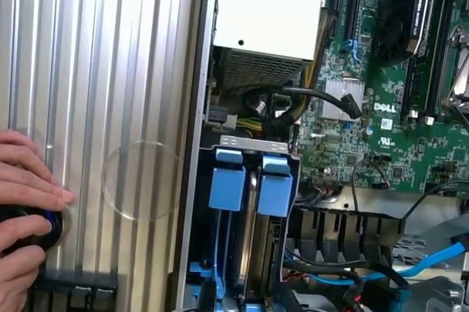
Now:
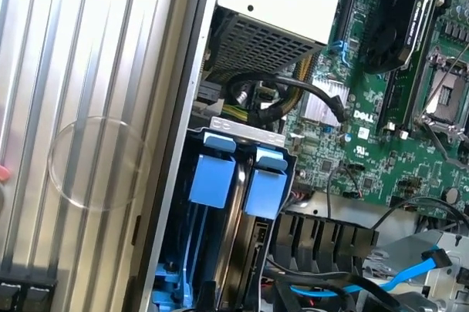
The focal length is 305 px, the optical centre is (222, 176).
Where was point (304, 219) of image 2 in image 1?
[326, 213]
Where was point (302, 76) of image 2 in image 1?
[308, 83]
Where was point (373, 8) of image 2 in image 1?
[382, 1]
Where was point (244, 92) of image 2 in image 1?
[262, 102]
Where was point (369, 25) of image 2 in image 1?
[379, 18]
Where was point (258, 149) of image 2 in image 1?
[264, 157]
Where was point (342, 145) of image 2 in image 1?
[365, 138]
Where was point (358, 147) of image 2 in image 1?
[382, 138]
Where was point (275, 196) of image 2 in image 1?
[283, 196]
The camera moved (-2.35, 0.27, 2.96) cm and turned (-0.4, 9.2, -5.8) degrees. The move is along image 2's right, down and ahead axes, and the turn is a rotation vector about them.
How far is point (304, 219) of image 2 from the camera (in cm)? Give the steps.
Same point in image 1: (326, 213)
Lens distortion: small
Corrected for the turn = (326, 213) rotated by (0.4, -9.2, 5.8) degrees = (270, 217)
Parallax in x = 270 - 304 = -34 px
Pixels from centre = 270 - 222 = 48 px
Depth = (focal length × move right - pixels from centre × move ahead) / parallax = (305 × (-2.35) - 48 × 2.96) / (-34) = (-716.75 - 142.08) / (-34) = -858.83 / (-34) = 25.3 cm
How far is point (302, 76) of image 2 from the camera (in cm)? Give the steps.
Same point in image 1: (308, 83)
Lens distortion: small
Corrected for the turn = (308, 83) rotated by (0.4, -9.2, 5.8) degrees = (266, 90)
Parallax in x = 266 - 302 = -36 px
Pixels from centre = 266 - 222 = 44 px
Depth = (focal length × move right - pixels from centre × move ahead) / parallax = (305 × (-2.35) - 44 × 2.96) / (-36) = (-716.75 - 130.24) / (-36) = -846.99 / (-36) = 23.5 cm
